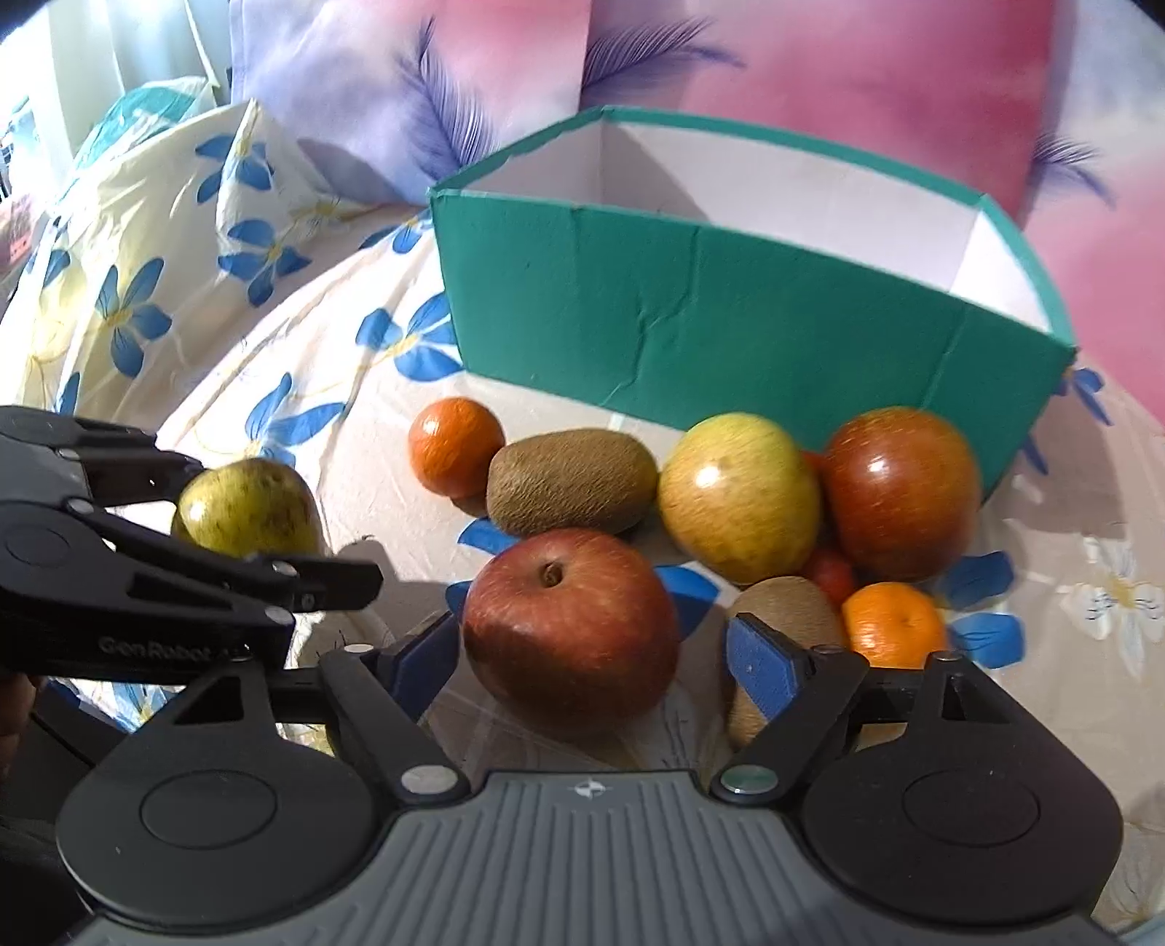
**Question:** To move the view from the dark red apple near x=899, y=491 over to the tangerine near x=456, y=444, should the camera pan right or left?
**Answer:** left

**Question:** With the photo rotated by one half turn, is the kiwi to the right or left of the small red fruit near x=831, y=572?
**Answer:** right

**Question:** To stop the small red fruit near x=831, y=572 from being pushed sideways into the kiwi, which side of the small red fruit near x=831, y=572 should a stopper go on, left or right, as the camera sees it?
**Answer:** left

**Question:** Seen from the camera, which direction should I sweep my arm to get from the tangerine near x=456, y=444 over to the yellow apple near x=740, y=495: right or left?
**Answer:** right

